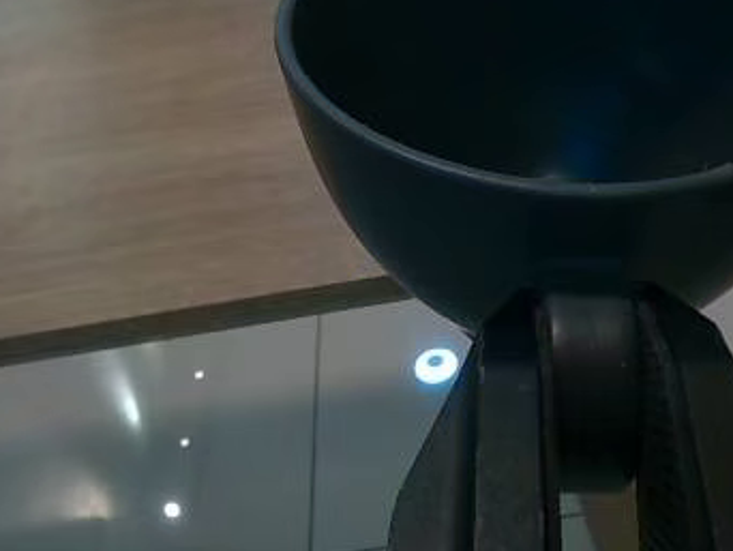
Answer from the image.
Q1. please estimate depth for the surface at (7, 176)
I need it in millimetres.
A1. ~359 mm.

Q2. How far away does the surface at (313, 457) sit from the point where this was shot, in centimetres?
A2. ~107.7 cm.

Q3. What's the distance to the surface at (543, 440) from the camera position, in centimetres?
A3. ~7.7 cm.

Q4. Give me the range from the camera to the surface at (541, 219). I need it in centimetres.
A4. ~9.6 cm.

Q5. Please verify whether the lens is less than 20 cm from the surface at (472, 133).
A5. Yes.

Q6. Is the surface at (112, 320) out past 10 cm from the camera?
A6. Yes.

